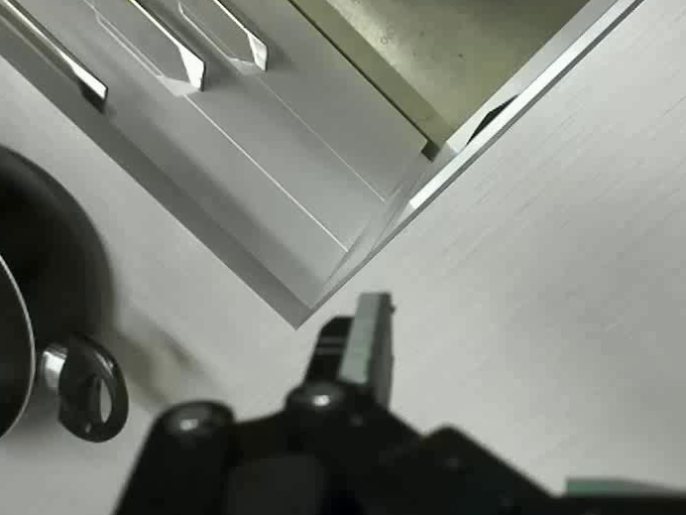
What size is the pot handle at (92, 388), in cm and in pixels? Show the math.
Actual size ≈ 7.6 cm
Edges: (92, 339), (92, 441)
Size in the image = 441 - 339 = 102 px
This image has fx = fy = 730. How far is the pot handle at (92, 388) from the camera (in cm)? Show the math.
Distance = focal length · actual size / size in the image = 730 · 7.6 / 102 = 54.4 cm
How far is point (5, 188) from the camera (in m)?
0.52
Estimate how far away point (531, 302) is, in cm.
56.8
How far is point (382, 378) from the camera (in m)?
0.13
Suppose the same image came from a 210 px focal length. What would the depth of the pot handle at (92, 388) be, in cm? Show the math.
Distance = focal length · actual size / size in the image = 210 · 7.6 / 102 = 15.6 cm
